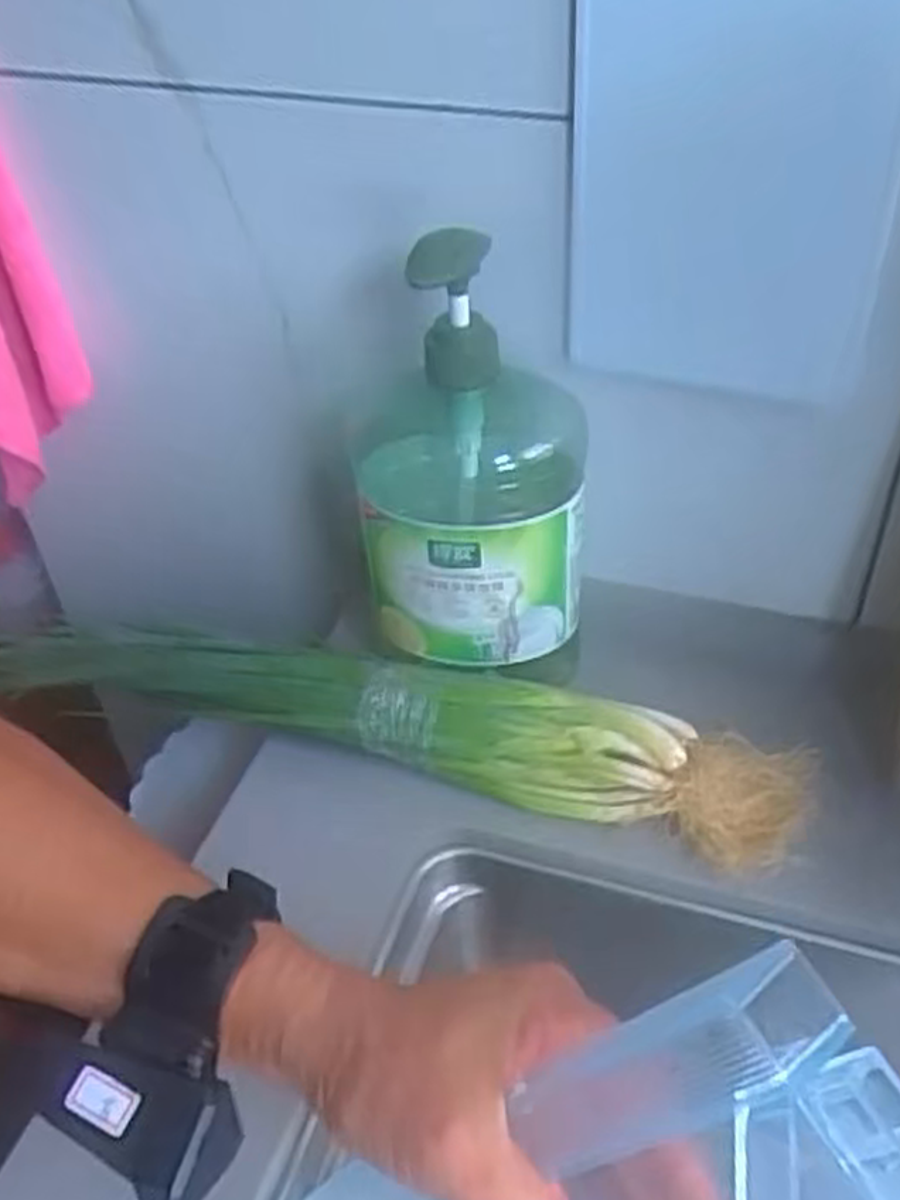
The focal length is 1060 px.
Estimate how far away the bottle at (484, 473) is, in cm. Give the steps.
Edge pixels: (468, 228), (468, 667)
True size ≈ 23.3 cm
Apparent size = 667 - 228 = 439 px
Depth = focal length * true size / apparent size = 1060 * 23.3 / 439 = 56.3 cm
